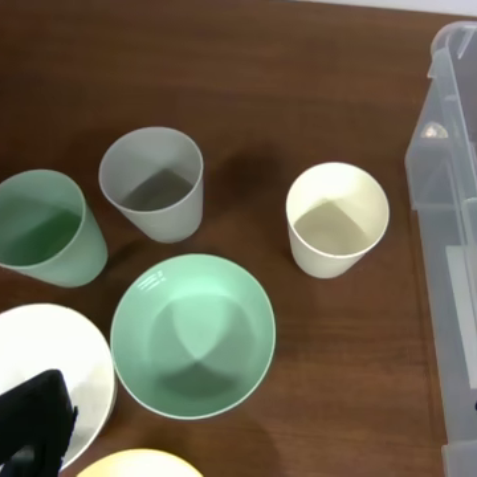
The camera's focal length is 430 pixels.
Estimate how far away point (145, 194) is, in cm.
39.0
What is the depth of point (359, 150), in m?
0.441
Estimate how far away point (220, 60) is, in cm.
48.3
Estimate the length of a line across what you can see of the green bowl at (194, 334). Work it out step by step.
Actual size: about 12.1 cm
Edges: (110, 337), (274, 337)
Apparent size = 274 - 110 = 164 px
